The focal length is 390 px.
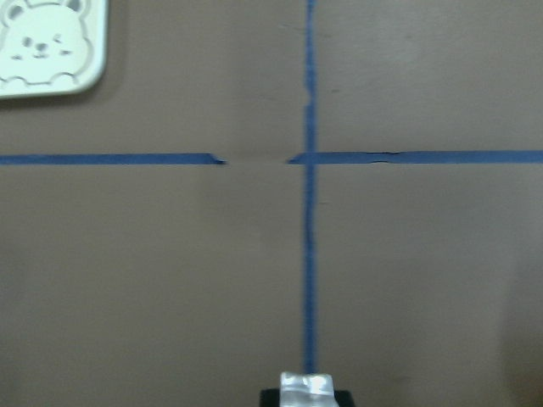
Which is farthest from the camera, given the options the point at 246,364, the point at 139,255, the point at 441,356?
the point at 139,255

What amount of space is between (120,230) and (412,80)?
0.28 meters

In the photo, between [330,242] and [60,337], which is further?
[60,337]

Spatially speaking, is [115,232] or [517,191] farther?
[115,232]

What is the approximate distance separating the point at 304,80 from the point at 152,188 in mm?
164

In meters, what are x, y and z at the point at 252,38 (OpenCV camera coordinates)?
(-0.018, -0.146, 0.350)

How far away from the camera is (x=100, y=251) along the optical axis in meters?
0.36

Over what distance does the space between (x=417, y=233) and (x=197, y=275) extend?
0.18 meters

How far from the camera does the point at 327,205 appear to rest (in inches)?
12.66

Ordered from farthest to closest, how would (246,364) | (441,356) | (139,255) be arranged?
(139,255)
(246,364)
(441,356)

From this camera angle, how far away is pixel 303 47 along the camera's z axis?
1.116ft

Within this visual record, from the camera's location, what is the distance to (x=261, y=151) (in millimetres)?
337

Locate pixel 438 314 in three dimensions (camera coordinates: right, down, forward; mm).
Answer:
(125, 85, 297)

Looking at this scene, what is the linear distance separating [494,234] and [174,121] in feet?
0.92

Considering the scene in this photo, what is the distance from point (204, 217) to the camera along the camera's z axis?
341 millimetres

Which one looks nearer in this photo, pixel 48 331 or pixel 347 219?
pixel 347 219

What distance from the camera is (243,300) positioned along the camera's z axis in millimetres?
327

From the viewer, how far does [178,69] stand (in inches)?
14.20

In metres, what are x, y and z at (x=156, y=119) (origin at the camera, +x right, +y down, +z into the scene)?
(-0.106, -0.076, 0.359)

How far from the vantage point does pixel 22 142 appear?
1.260 ft

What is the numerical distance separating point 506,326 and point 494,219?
0.08 m

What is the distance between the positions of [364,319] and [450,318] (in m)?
0.06

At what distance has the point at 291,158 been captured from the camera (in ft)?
1.09
